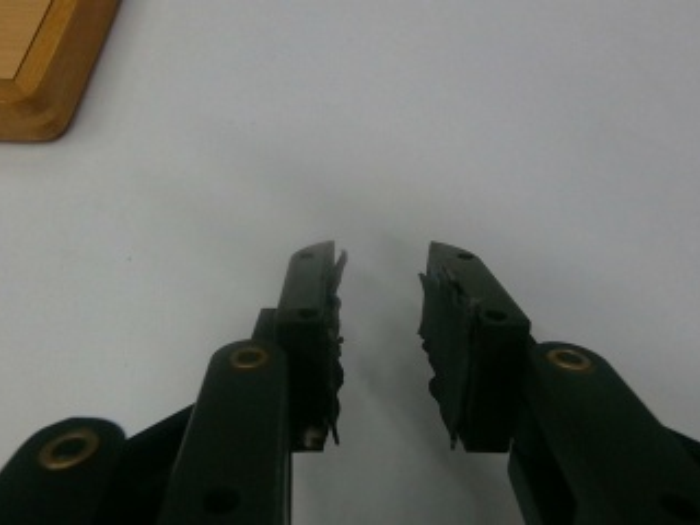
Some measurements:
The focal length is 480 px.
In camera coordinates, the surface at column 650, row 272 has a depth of 14.6 centimeters.
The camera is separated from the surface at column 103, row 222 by 14.7 centimeters.
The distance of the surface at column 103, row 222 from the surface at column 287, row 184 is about 5.9 centimeters.
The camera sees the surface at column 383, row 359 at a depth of 13.1 centimeters.
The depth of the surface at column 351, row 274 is 14.2 centimeters.
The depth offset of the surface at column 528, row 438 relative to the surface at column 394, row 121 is -9.7 centimeters.
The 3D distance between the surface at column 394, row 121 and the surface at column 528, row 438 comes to 12.4 centimeters.
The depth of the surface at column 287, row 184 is 15.5 centimeters.
